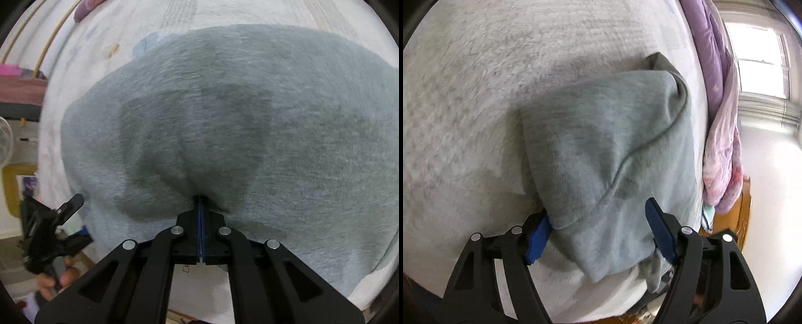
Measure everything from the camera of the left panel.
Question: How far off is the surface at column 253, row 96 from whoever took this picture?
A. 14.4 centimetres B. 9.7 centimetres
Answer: B

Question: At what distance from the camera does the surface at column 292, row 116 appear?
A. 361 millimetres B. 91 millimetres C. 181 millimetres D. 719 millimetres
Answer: B

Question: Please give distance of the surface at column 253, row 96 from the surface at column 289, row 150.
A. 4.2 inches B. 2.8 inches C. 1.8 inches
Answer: C

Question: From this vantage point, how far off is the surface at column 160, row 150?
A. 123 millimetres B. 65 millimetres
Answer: A

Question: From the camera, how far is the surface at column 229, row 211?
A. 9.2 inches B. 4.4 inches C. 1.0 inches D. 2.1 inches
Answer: B

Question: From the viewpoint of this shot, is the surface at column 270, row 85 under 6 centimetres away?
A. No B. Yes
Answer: A

